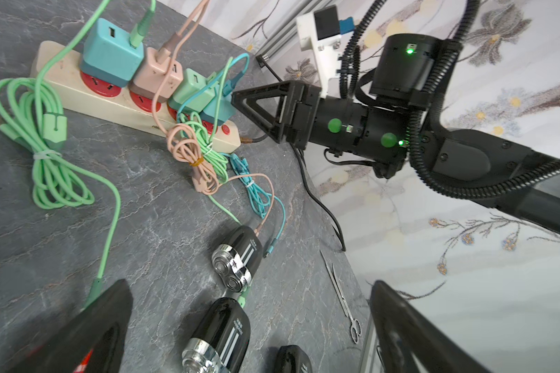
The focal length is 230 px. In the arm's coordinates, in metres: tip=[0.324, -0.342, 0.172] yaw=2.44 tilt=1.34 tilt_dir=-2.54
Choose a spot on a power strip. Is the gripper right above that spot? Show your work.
Power strip: pixel (76, 95)
Where the gripper would land: (97, 339)
Error right in the image ≈ -0.099 m
Error up in the image ≈ 0.161 m
Image right, in the arm's axes = (cos(yaw), sin(yaw)) = (cos(2.44), sin(2.44)) = (-0.764, 0.645)
Image up, in the arm's axes = (-sin(yaw), cos(yaw)) = (-0.645, -0.764)
Move = error right × image right + error up × image up = -0.099 × (-0.764, 0.645) + 0.161 × (-0.645, -0.764) = (-0.028, -0.187) m
New position = tip + move = (0.324, -0.342) + (-0.028, -0.187) = (0.296, -0.529) m
Distance to move = √((-0.028)² + (-0.187)²) = 0.189 m
Lined up (within 0.02 m)? 0.189 ≥ 0.02, so no
